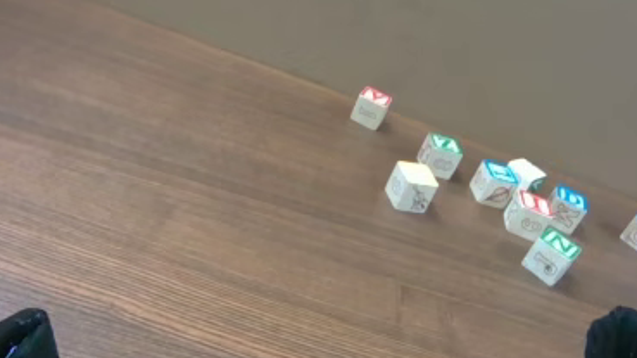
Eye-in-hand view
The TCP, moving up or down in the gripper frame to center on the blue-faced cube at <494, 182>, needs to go 0.19 metres down.
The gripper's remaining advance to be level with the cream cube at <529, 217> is 0.34 metres.
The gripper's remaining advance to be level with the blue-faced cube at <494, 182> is 0.37 metres.
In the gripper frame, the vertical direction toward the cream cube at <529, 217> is down.
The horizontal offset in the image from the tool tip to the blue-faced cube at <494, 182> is 0.15 metres right.
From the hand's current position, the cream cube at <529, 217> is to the right.
